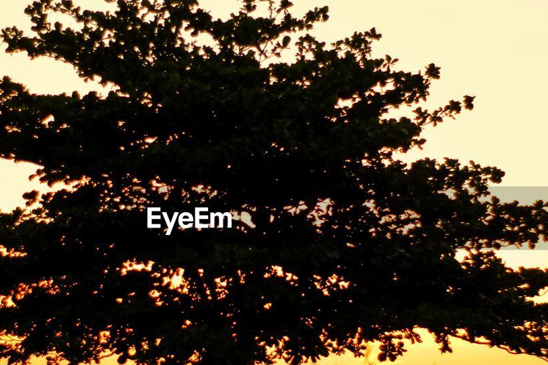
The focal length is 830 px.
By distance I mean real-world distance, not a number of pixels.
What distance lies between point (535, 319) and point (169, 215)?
10.0m

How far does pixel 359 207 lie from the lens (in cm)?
2205

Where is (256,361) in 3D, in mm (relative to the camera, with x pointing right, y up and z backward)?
(-420, -4212, -19491)

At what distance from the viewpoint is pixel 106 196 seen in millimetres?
22162

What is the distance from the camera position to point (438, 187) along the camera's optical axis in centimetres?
2246

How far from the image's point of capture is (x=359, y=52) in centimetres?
2250

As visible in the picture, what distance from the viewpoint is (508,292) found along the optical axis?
72.3ft

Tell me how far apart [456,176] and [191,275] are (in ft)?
25.0

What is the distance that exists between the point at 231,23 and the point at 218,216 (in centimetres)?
555

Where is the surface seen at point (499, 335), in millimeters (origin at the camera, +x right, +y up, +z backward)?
(5770, -3914, -21281)

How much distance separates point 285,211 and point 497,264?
5.78 m

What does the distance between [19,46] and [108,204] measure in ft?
16.8

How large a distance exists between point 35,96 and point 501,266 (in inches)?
512

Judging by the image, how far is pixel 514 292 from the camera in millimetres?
22181

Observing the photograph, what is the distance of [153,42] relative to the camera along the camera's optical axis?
2309 centimetres

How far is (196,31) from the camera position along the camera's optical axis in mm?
23627

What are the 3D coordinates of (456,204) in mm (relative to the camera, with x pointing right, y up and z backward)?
(4822, -581, -22106)

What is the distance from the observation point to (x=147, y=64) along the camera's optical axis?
74.9 feet
